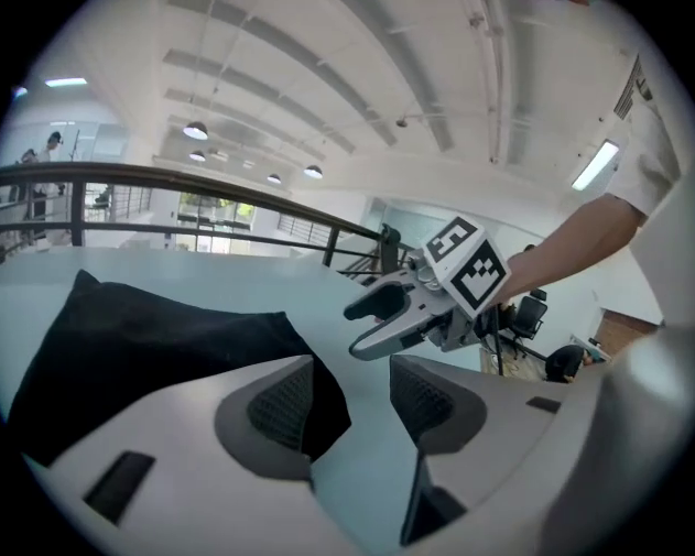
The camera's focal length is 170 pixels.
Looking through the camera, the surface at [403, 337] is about 16 centimeters away.
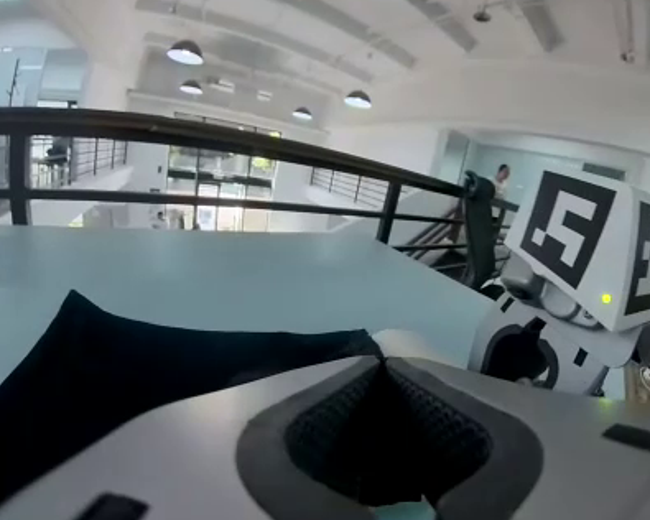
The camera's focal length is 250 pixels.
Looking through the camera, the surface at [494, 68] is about 293 centimeters away.
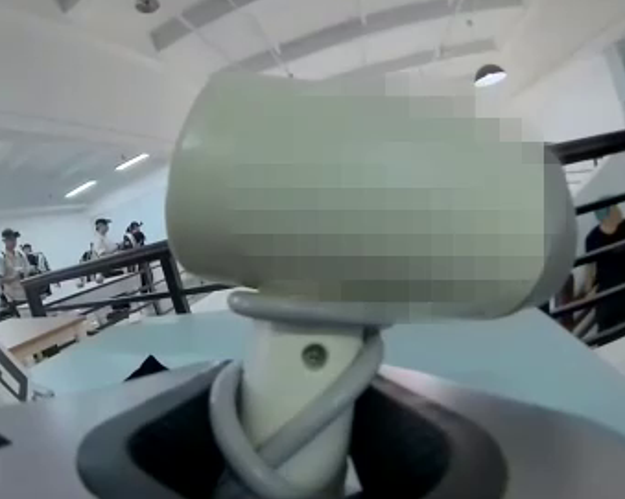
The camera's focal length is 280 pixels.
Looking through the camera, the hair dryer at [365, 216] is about 7 centimeters away.
